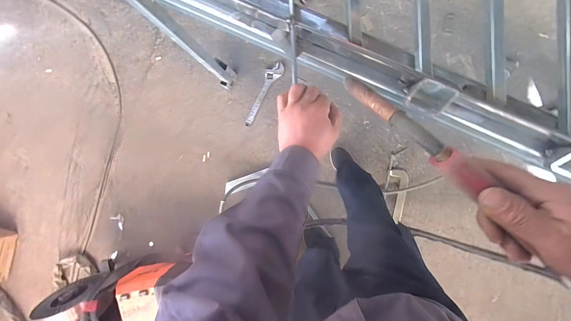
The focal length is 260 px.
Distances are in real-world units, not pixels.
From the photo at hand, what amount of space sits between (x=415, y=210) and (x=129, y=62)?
174.4 cm

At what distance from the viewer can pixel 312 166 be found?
0.393m

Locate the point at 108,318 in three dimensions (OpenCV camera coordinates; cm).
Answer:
(-76.3, 68.4, 110.8)

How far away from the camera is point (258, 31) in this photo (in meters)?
0.489

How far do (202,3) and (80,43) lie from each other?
4.706 ft

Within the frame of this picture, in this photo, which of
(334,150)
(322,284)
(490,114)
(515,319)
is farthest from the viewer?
(515,319)

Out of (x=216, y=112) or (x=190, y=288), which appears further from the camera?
(x=216, y=112)

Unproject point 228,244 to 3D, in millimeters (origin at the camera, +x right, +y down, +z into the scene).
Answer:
(-63, 92, 281)

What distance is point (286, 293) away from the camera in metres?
0.280

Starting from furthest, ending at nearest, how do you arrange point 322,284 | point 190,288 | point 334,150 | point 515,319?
point 515,319 → point 334,150 → point 322,284 → point 190,288

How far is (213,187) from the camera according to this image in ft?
4.529

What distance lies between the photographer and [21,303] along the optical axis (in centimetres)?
150.9

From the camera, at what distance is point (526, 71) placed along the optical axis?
1232mm

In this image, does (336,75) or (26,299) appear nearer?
(336,75)

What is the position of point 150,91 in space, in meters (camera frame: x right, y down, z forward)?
(-0.729, -0.373, 1.385)

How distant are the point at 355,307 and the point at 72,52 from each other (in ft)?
6.216

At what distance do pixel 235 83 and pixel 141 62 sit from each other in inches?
23.49

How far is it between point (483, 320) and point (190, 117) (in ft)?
6.118

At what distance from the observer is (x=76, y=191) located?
4.804ft

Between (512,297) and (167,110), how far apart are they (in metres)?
2.074

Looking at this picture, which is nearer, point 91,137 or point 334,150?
point 334,150

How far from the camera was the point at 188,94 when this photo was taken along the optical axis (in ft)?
4.500

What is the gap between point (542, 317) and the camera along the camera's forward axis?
4.296 ft
